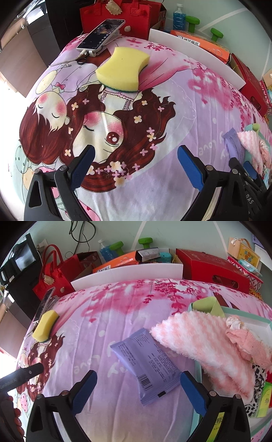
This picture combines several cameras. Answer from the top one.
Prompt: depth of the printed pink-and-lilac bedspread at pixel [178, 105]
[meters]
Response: 0.177 m

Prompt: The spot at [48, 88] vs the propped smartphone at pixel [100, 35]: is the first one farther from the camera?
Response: No

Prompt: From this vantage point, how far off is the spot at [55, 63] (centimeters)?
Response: 18.6 cm

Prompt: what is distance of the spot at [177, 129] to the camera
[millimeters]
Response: 160 mm

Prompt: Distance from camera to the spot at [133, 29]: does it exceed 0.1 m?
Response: Yes

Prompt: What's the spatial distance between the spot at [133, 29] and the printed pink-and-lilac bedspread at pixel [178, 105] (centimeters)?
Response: 31.5 cm

